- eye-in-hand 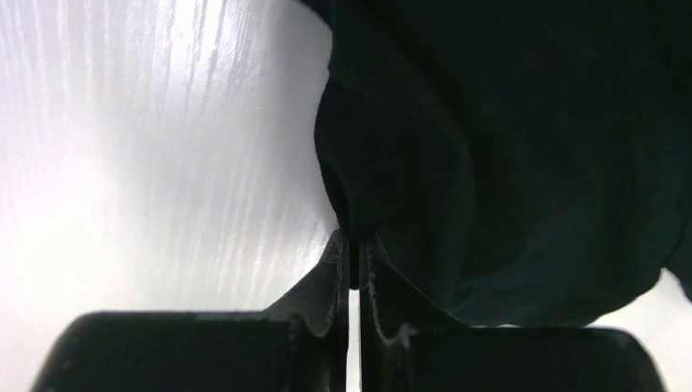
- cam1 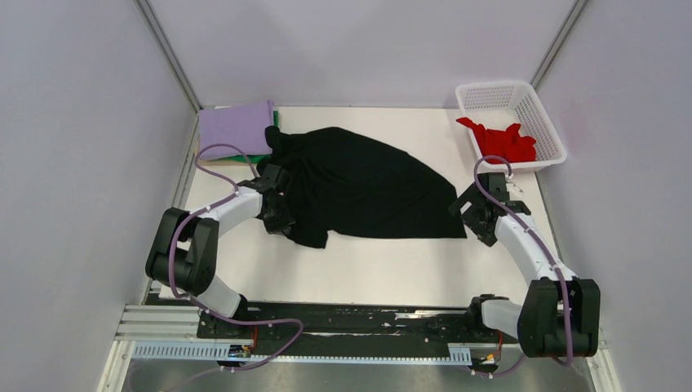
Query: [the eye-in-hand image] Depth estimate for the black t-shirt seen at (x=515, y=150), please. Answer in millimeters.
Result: approximately 131 mm
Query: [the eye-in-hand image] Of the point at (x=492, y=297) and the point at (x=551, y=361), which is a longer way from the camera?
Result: the point at (x=492, y=297)
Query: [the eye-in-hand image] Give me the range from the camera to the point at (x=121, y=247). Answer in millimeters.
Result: approximately 148 mm
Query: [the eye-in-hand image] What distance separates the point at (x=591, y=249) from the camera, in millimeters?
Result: approximately 157 mm
